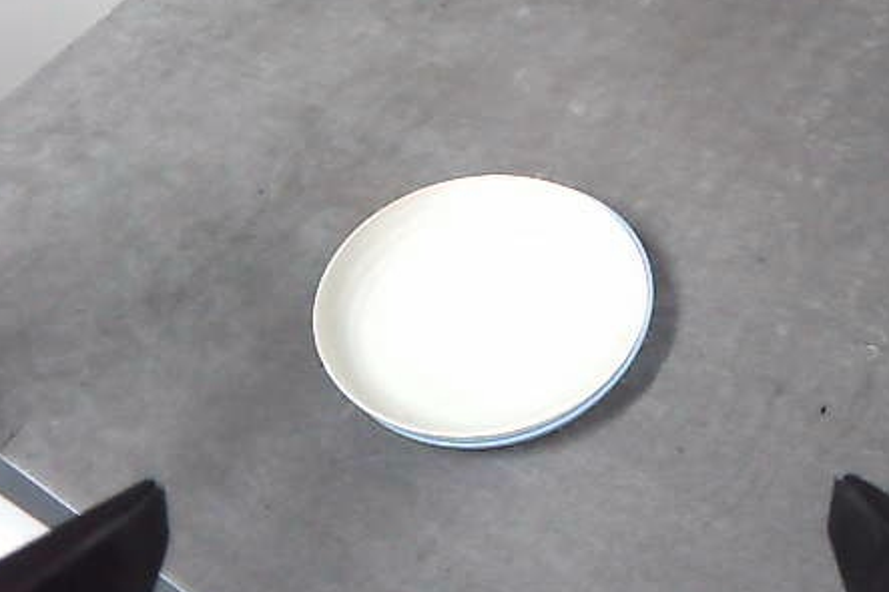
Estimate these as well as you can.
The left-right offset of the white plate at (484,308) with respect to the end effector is eight millimetres to the left.
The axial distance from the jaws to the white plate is four hundred eighteen millimetres.
